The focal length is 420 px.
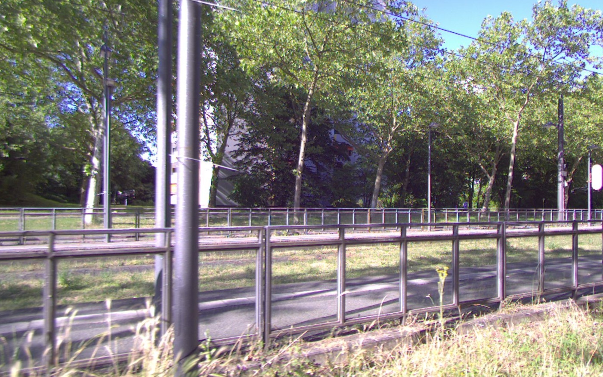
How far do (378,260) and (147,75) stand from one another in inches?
302

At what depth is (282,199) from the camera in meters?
43.1

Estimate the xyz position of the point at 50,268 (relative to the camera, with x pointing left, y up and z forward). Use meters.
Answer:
(5.17, -1.59, 9.11)

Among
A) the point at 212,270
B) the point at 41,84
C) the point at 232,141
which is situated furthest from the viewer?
the point at 232,141

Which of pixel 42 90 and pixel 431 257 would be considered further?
pixel 42 90

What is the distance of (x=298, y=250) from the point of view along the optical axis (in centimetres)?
1187

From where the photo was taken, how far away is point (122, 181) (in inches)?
2469

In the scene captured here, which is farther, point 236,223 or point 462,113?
point 462,113

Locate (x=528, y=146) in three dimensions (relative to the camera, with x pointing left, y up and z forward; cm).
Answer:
(-2197, 395, 3971)

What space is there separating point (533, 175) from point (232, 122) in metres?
41.4

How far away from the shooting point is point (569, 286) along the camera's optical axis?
5366mm

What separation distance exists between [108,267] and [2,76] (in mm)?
23960

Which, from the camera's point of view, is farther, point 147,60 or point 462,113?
point 462,113

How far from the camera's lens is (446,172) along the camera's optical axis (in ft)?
143

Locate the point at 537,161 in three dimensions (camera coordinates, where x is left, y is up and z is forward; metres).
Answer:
(-26.86, 2.95, 46.60)

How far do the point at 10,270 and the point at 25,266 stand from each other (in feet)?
1.88

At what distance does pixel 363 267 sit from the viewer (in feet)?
29.1

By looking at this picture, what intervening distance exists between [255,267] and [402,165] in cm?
4702

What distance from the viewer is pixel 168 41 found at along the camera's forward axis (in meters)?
2.36

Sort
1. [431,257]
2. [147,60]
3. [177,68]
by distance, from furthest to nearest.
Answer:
[431,257]
[147,60]
[177,68]

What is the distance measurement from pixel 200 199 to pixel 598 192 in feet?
207

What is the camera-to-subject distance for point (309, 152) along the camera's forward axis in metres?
41.7

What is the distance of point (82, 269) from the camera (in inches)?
352
